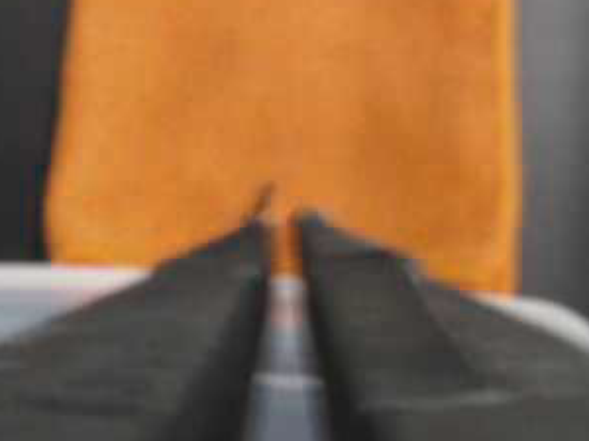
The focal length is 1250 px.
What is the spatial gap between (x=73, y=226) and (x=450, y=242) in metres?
0.12

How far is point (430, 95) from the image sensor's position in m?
0.43

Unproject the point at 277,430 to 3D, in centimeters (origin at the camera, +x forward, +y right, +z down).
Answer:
(39.1, -0.5, 6.5)

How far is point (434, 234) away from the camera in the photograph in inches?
16.14

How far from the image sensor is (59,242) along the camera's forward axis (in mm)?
406

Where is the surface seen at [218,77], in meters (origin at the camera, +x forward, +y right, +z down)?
(0.428, -0.026, -0.049)

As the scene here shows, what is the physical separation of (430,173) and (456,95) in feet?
0.10

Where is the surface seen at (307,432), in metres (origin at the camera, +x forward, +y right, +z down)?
(0.391, 0.004, 0.066)

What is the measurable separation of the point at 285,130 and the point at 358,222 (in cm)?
4.1

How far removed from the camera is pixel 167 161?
41.7 cm

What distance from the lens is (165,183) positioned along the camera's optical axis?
0.41m

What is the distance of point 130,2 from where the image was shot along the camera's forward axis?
17.23 inches

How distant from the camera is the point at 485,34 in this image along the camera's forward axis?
435mm

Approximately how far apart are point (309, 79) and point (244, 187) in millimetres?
46

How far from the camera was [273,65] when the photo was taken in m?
0.43

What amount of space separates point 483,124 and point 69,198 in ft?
0.46

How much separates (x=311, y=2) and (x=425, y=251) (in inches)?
3.92

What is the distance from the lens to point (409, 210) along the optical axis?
16.26 inches
